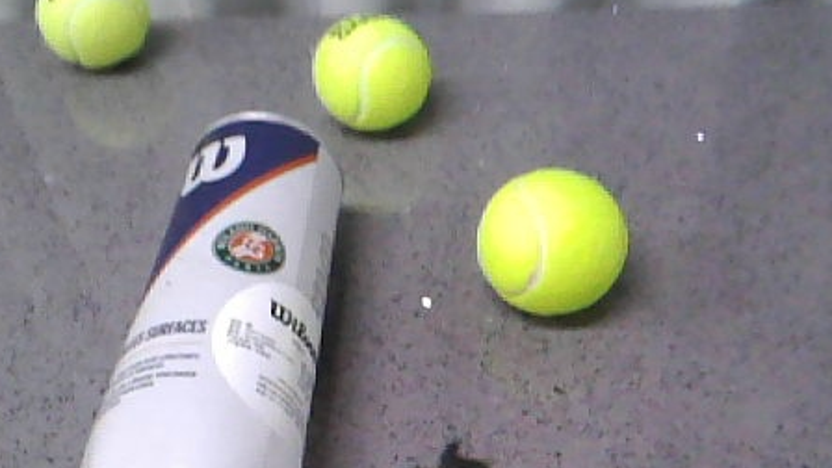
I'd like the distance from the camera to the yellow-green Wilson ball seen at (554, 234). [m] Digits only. 0.386
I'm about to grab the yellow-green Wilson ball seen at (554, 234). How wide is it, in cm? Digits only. 6.5
